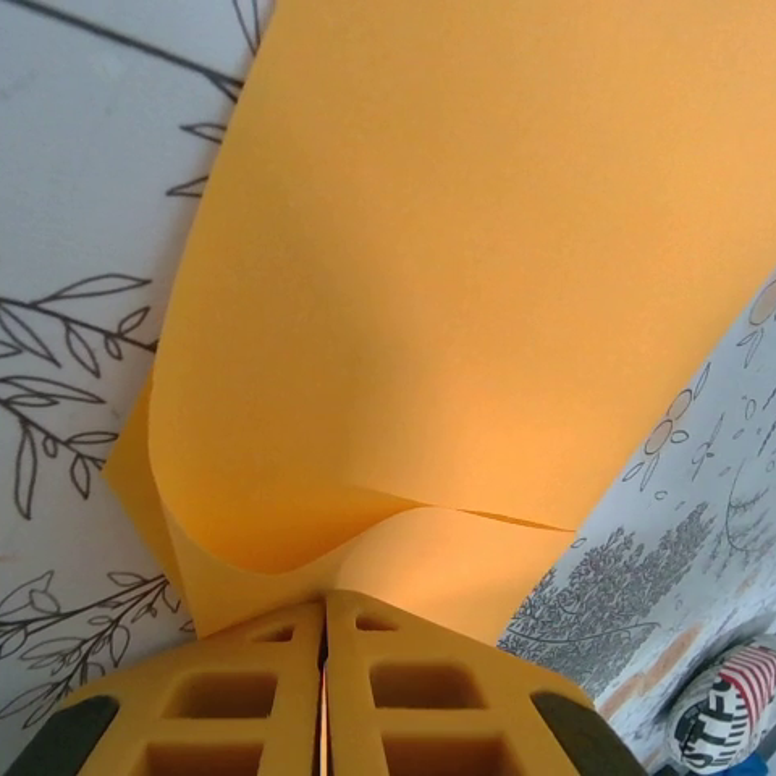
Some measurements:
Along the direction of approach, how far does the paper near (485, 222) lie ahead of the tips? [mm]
That'd be 6 millimeters.

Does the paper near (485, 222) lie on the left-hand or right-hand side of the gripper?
The answer is right.

